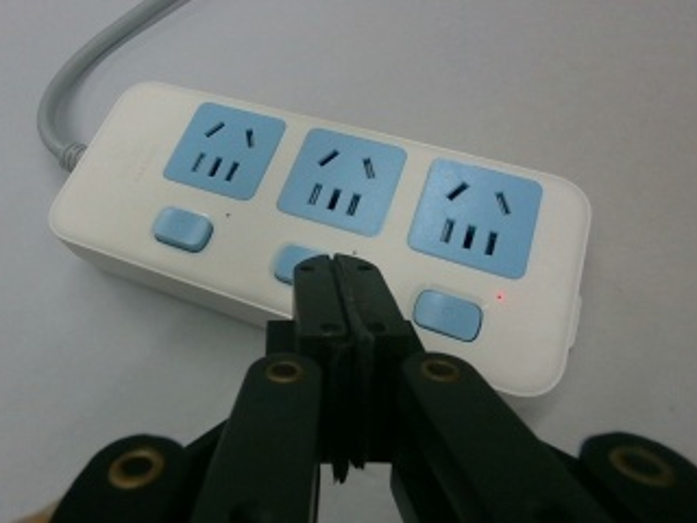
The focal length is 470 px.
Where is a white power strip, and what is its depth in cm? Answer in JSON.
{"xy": [221, 188], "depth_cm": 15.5}
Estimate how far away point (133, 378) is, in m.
0.163
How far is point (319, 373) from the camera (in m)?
0.072
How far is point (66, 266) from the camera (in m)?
0.183
